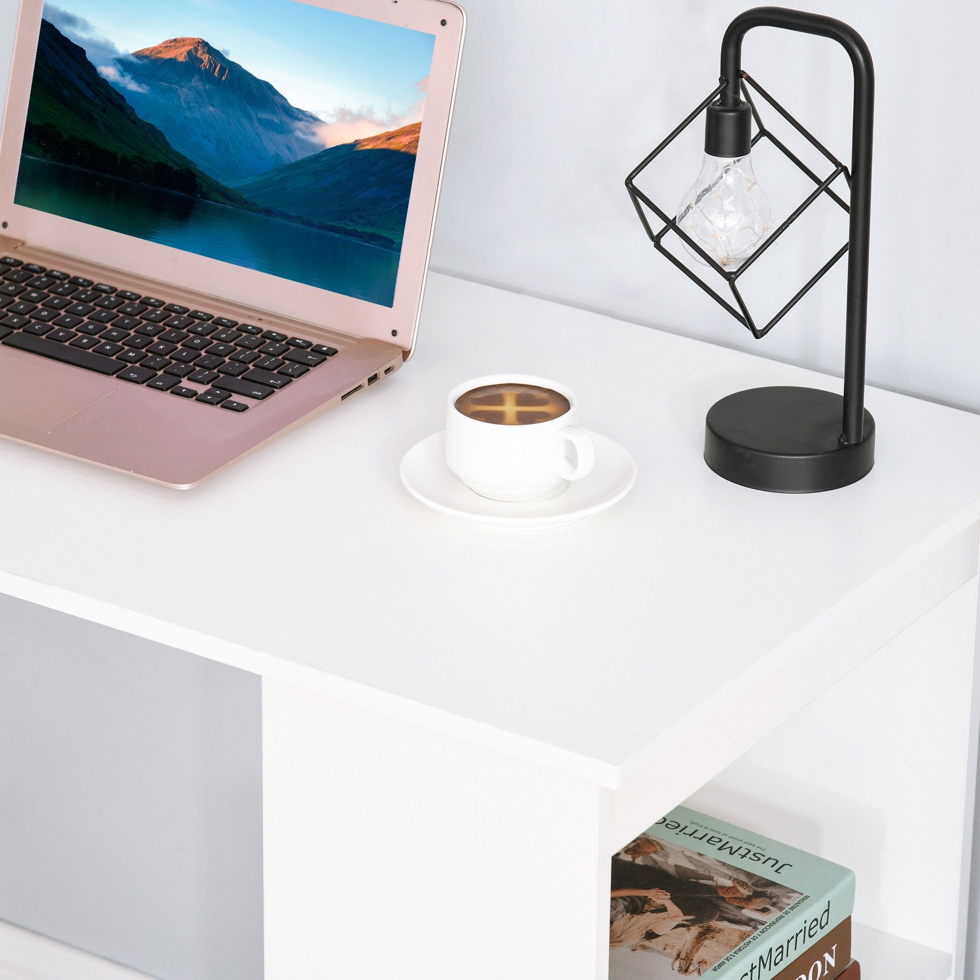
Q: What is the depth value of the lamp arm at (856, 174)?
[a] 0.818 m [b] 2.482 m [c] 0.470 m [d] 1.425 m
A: d
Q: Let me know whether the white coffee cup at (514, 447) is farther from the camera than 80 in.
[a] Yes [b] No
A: b
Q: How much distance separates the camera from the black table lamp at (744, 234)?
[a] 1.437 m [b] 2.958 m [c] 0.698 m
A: a
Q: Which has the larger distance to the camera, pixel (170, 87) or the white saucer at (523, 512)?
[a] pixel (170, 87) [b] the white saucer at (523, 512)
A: a
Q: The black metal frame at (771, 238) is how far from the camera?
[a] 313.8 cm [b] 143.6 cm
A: b
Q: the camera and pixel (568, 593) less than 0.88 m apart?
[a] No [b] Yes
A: a
